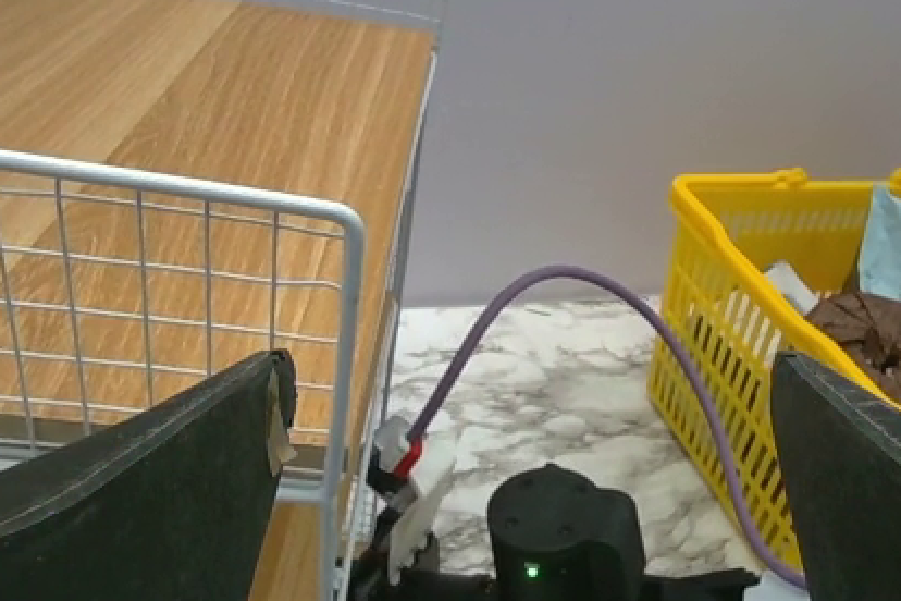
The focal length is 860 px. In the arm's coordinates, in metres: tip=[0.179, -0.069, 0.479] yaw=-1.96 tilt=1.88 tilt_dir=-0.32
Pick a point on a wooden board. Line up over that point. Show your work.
Wooden board: pixel (112, 70)
Spot straight below the gripper: (480, 567)
Error right in the image: about -0.163 m
Error up in the image: about 0.201 m
Image right, in the arm's axes = (cos(yaw), sin(yaw)) = (cos(-1.96), sin(-1.96)) = (-0.379, -0.925)
Image up, in the arm's axes = (-sin(yaw), cos(yaw)) = (0.925, -0.379)
Move = error right * image right + error up * image up = -0.163 * (-0.379, -0.925) + 0.201 * (0.925, -0.379) = (0.248, 0.075) m
Goal = tip + move = (0.179, -0.069) + (0.248, 0.075) = (0.427, 0.006) m
Length of the move = sqrt(0.248^2 + 0.075^2) = 0.259 m
Lined up before moving (within 0.02 m)? 0.259 >= 0.02, so no
